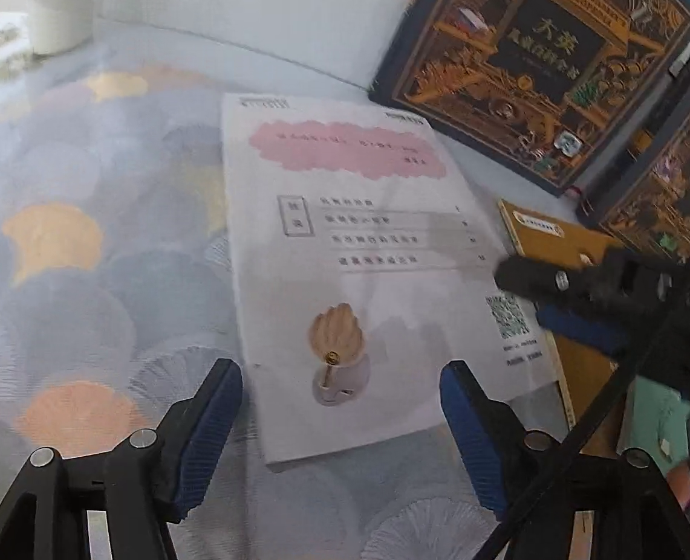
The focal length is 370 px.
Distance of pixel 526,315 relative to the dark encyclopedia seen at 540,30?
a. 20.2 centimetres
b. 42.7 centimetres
a

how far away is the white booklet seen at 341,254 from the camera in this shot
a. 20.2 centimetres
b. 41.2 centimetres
a

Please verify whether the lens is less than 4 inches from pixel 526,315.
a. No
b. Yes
a

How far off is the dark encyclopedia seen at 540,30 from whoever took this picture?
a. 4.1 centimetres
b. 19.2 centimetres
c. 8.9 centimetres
b

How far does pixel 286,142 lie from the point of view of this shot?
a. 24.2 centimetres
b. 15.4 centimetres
a

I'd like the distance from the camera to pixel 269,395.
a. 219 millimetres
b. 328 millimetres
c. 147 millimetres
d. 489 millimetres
c

